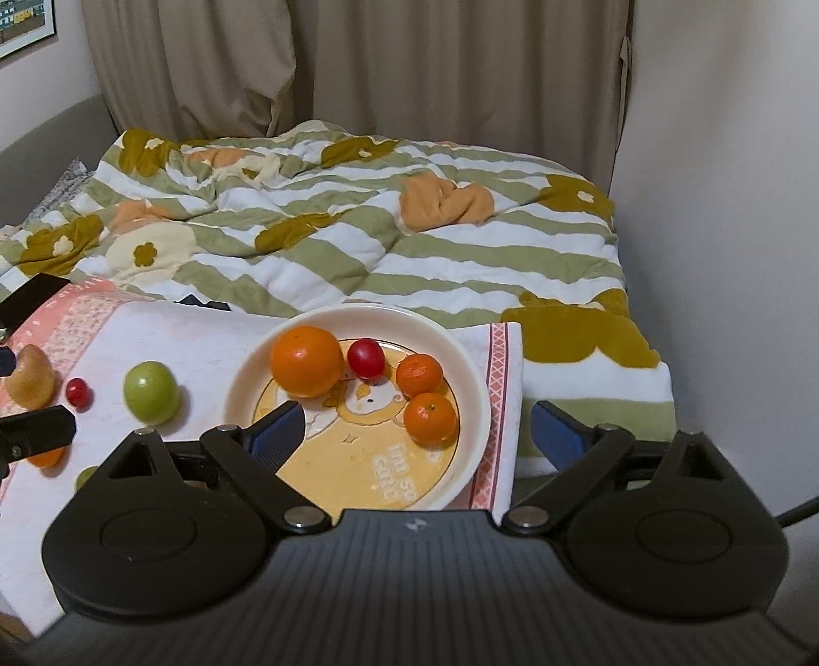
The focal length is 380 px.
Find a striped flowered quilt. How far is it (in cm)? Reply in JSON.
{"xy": [308, 218], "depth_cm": 83.1}
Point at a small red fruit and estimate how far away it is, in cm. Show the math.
Position in the image: (365, 354)
Endpoints: (357, 340), (375, 377)
Size in the image = sqrt((375 - 357)**2 + (377 - 340)**2) = 41 px
Actual size ~ 3.4 cm
Distance = focal length * actual size / size in the image = 380 * 3.4 / 41 = 31.5 cm
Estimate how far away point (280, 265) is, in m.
0.65
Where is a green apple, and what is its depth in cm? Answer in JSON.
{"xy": [149, 389], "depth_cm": 25.6}
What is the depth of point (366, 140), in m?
1.17
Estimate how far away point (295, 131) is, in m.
1.21
